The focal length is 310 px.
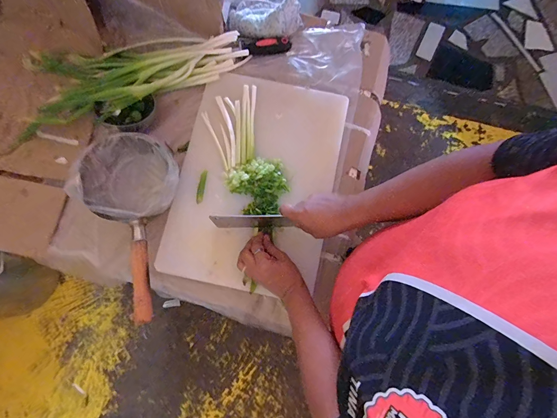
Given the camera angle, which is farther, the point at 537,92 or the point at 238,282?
the point at 537,92

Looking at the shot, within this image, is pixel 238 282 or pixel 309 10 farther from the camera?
pixel 309 10

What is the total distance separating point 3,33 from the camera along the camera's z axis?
0.689m

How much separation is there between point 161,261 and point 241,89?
384 millimetres

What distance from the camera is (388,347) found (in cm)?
23.9

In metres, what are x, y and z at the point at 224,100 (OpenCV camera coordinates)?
(-0.114, -0.229, 0.645)

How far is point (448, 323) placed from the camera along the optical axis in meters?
0.217

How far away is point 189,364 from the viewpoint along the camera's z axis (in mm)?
1282

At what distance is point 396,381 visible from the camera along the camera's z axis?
22.2 cm

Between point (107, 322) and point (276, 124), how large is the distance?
47.32 inches

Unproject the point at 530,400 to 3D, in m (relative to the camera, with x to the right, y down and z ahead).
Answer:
(0.137, 0.104, 0.167)

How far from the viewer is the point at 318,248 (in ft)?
2.033

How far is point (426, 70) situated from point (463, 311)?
5.577 ft

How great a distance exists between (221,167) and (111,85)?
27.2cm

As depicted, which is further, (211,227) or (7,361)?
(7,361)

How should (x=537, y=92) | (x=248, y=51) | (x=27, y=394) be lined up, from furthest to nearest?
(x=537, y=92) > (x=27, y=394) > (x=248, y=51)

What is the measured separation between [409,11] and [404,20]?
7.8 centimetres

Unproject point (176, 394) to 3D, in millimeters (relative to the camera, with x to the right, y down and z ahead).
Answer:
(-422, 766, 1266)

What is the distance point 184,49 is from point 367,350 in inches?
26.32

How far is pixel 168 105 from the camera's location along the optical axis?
0.672 metres

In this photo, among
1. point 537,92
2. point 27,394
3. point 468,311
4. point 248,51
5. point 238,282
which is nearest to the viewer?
point 468,311

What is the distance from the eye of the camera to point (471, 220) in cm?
23.9

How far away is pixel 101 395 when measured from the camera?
126.5cm
